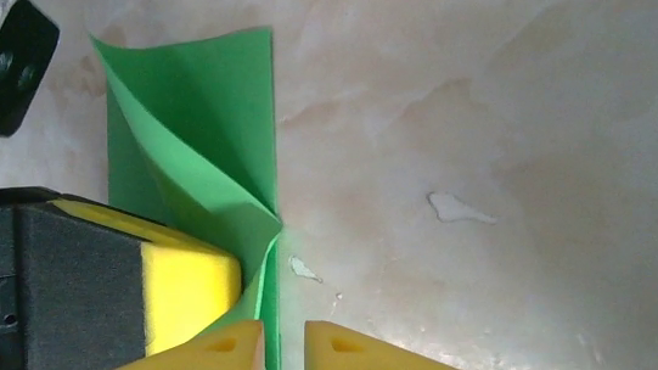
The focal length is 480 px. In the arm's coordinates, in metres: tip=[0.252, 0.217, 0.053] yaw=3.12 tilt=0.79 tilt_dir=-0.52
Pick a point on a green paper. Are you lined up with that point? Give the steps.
Green paper: pixel (189, 106)
Where the gripper would land if lowered straight down: (397, 282)
Offset right in the picture ≈ -0.082 m
Offset up in the picture ≈ 0.048 m
Picture right, in the arm's axes = (cos(yaw), sin(yaw)) = (cos(3.12), sin(3.12)) = (-1.000, 0.022)
Picture up, in the arm's axes = (-sin(yaw), cos(yaw)) = (-0.022, -1.000)
Move = offset right × picture right + offset up × picture up = -0.082 × (-1.000, 0.022) + 0.048 × (-0.022, -1.000) = (0.081, -0.050) m
Target = tip + move = (0.252, 0.217) + (0.081, -0.050) = (0.333, 0.167) m
Length of the move = √(0.081² + (-0.050)²) = 0.095 m
Lined up (within 0.02 m)? 0.095 ≥ 0.02, so no
